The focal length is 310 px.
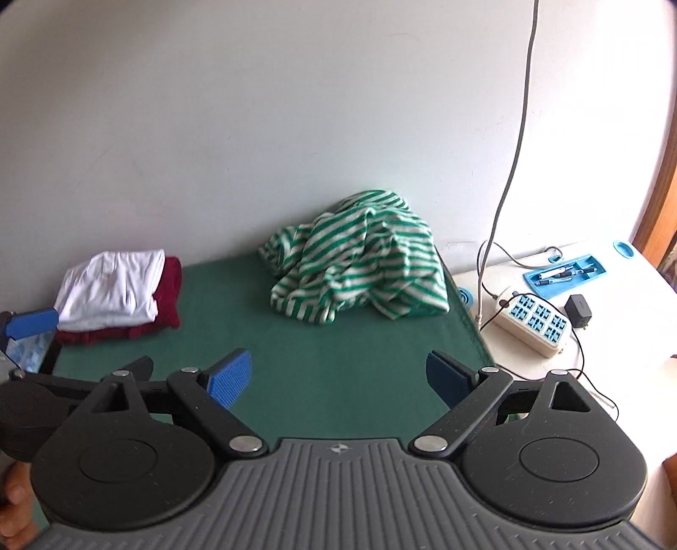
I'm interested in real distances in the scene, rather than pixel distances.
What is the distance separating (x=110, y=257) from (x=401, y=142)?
542 mm

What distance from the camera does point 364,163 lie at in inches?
20.49

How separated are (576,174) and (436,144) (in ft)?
1.351

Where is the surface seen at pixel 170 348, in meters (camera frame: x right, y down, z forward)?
(-0.254, 0.116, 0.419)

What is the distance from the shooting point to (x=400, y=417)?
1.062ft

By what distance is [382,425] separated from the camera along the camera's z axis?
1.046 feet

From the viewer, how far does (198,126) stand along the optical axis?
1.421 feet

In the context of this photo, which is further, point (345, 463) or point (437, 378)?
point (437, 378)

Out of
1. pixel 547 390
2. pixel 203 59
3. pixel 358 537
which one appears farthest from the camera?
pixel 203 59

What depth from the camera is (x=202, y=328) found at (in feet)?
1.465

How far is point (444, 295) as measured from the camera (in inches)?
16.75

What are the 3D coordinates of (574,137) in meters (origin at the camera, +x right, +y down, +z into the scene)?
(0.540, -0.306, 0.511)

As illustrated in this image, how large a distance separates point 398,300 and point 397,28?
422 mm

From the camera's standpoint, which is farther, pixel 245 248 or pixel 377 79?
pixel 245 248

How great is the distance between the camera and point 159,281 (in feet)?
1.477

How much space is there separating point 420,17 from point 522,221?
0.508 meters

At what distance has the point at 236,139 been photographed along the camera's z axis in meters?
0.461

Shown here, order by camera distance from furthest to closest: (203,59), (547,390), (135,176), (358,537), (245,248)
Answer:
(245,248), (135,176), (203,59), (547,390), (358,537)

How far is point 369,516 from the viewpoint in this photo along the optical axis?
0.037 meters

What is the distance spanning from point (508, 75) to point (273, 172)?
18.51 inches

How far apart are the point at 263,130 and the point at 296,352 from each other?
346mm

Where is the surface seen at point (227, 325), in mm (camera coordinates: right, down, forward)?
(-168, 80, 449)

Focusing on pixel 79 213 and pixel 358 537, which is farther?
pixel 79 213
